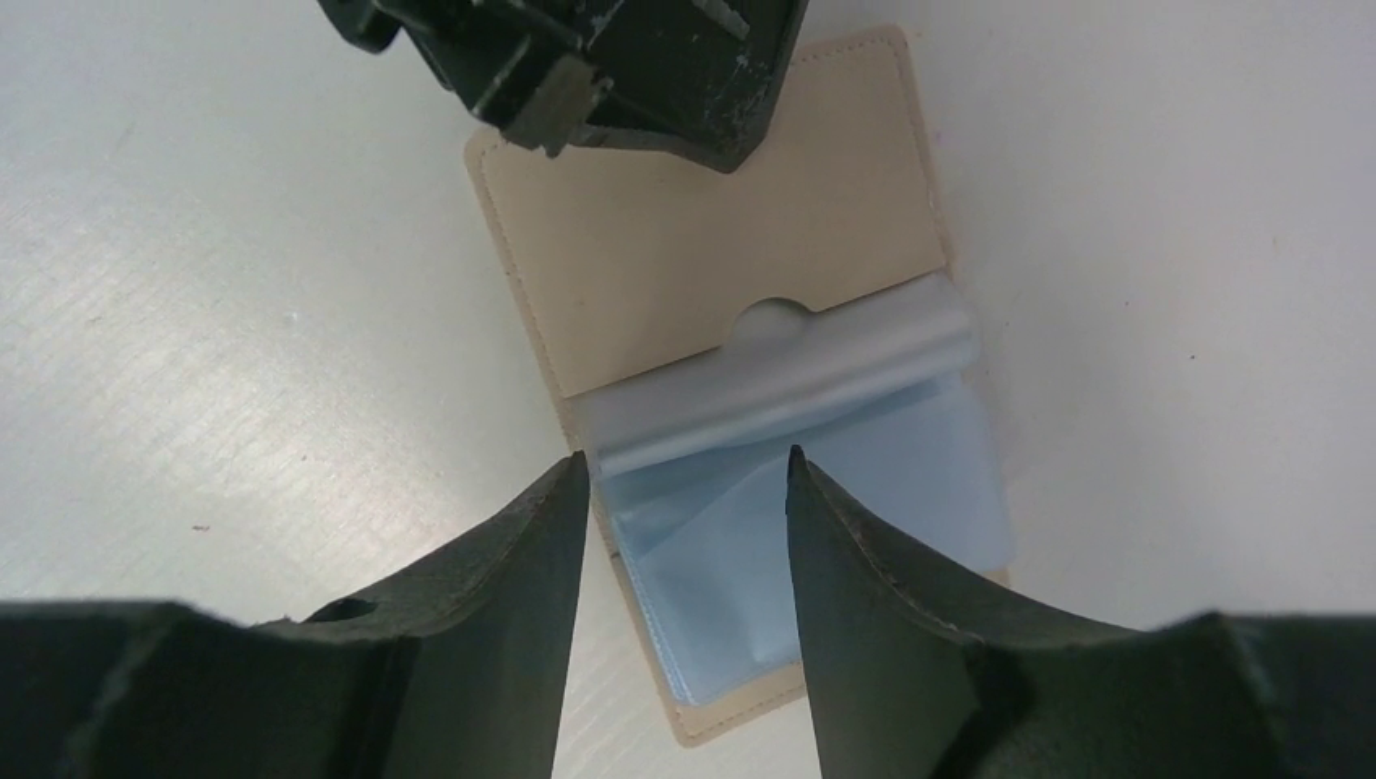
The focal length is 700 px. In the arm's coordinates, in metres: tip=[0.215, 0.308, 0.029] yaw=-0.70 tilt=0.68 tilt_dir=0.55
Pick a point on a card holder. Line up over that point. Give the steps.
Card holder: at (747, 323)
Where the gripper would land: (678, 457)
Gap right in the image ~ 0.021 m
Gap up in the image ~ 0.027 m
Image right, in the arm's axes = (cos(yaw), sin(yaw)) = (cos(-0.70), sin(-0.70)) = (0.765, -0.644)
Image up, in the arm's axes = (-sin(yaw), cos(yaw)) = (0.644, 0.765)
Move = gap right * image right + gap up * image up = 0.021 * (0.765, -0.644) + 0.027 * (0.644, 0.765) = (0.033, 0.007) m
Target = tip + move = (0.215, 0.308) + (0.033, 0.007) = (0.248, 0.315) m
Distance to move = sqrt(0.033**2 + 0.007**2) = 0.034 m
Lined up to begin with (within 0.02 m)? 0.034 >= 0.02, so no
